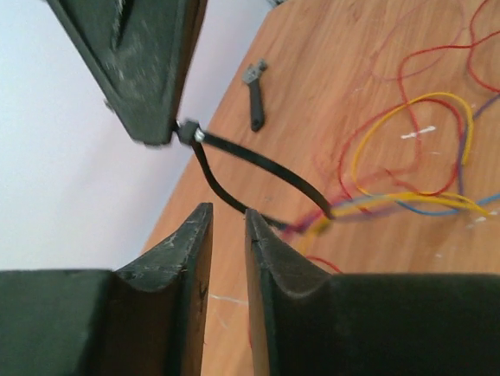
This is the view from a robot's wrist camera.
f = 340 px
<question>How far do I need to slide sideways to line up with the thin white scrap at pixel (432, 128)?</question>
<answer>157 mm right, approximately.</answer>
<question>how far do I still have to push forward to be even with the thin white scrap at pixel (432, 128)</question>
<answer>Around 115 mm to go.</answer>
